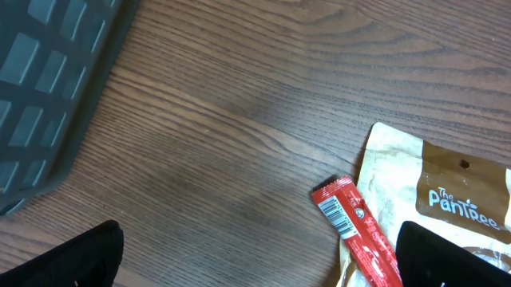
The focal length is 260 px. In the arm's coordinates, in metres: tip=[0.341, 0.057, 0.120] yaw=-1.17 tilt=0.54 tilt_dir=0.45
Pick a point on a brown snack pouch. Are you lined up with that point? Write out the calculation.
Brown snack pouch: pixel (439, 187)
Going straight down, the gripper lands at: (259, 195)
Gap right in the picture ≈ 0.140 m
Gap up in the picture ≈ 0.010 m
Picture right, in the arm's axes = (cos(yaw), sin(yaw)) = (cos(-1.17), sin(-1.17)) = (0.390, -0.921)
Picture up, in the arm's axes = (-sin(yaw), cos(yaw)) = (0.921, 0.390)
Move = gap right × picture right + gap up × picture up = 0.140 × (0.390, -0.921) + 0.010 × (0.921, 0.390) = (0.064, -0.125) m
New position = tip + move = (0.341, 0.057) + (0.064, -0.125) = (0.405, -0.068) m
Distance to move = √(0.064² + (-0.125)²) = 0.140 m
Lined up (within 0.02 m)? 0.140 ≥ 0.02, so no
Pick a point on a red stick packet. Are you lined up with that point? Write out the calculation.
Red stick packet: pixel (338, 198)
Going straight down, the gripper lands at: (259, 195)
Gap right in the picture ≈ 0.063 m
Gap up in the picture ≈ 0.000 m
Picture right, in the arm's axes = (cos(yaw), sin(yaw)) = (cos(-1.17), sin(-1.17)) = (0.390, -0.921)
Picture up, in the arm's axes = (-sin(yaw), cos(yaw)) = (0.921, 0.390)
Move = gap right × picture right + gap up × picture up = 0.063 × (0.390, -0.921) + 0.000 × (0.921, 0.390) = (0.025, -0.058) m
New position = tip + move = (0.341, 0.057) + (0.025, -0.058) = (0.366, -0.001) m
Distance to move = √(0.025² + (-0.058)²) = 0.063 m
Lined up (within 0.02 m)? 0.063 ≥ 0.02, so no
